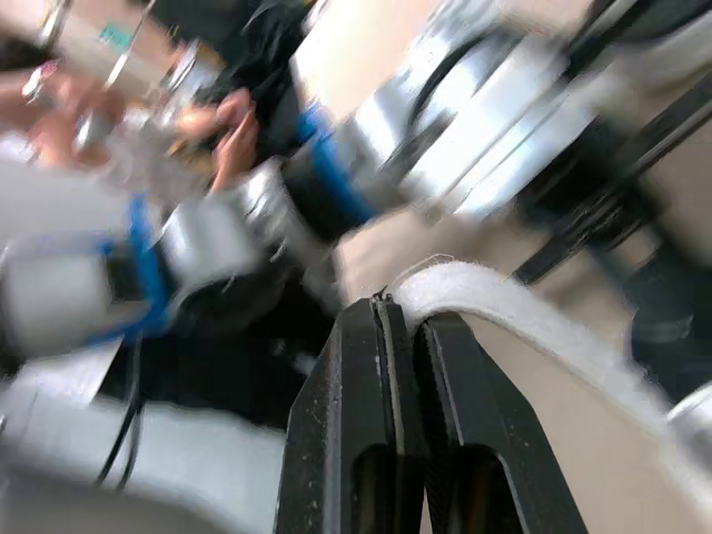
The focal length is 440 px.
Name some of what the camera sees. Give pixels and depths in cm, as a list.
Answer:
- white strap (522, 323): 8.8 cm

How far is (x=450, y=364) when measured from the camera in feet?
0.225

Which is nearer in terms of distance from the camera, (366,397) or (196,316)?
(366,397)

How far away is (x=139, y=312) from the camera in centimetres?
23.4

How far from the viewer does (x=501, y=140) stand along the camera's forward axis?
121 millimetres

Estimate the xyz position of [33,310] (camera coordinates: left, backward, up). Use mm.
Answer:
(163, -217, -20)

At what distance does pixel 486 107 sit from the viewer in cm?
12.1

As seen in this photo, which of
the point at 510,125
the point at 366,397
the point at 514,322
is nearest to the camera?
the point at 366,397

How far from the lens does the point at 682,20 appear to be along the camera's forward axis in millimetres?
187

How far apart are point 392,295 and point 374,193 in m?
0.153

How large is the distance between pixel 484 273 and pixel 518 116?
0.053 meters

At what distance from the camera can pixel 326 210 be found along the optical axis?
0.246 m

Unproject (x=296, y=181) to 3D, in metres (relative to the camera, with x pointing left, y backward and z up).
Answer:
(0.035, -0.244, 0.049)

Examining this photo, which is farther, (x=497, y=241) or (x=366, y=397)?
(x=497, y=241)

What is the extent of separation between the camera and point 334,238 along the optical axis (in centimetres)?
26.4

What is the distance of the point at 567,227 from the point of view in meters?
0.179

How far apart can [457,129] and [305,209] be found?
0.134 meters

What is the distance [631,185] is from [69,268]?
26.0cm
